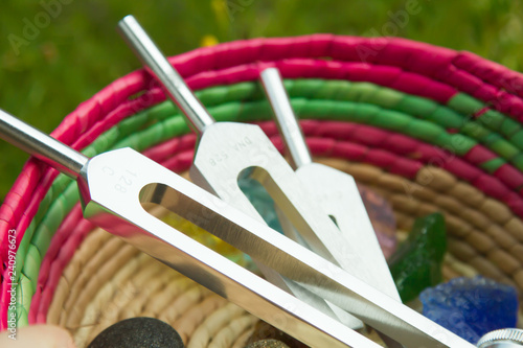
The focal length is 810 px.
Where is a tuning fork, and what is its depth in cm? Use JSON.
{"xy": [265, 166], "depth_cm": 29.0}
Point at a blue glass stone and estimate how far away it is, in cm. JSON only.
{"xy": [471, 306], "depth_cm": 30.3}
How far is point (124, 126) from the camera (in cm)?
31.4
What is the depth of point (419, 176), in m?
0.351
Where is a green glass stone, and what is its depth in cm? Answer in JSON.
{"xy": [419, 257], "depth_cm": 32.0}
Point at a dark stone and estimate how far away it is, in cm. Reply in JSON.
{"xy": [138, 334], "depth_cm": 27.2}
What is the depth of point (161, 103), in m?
0.323
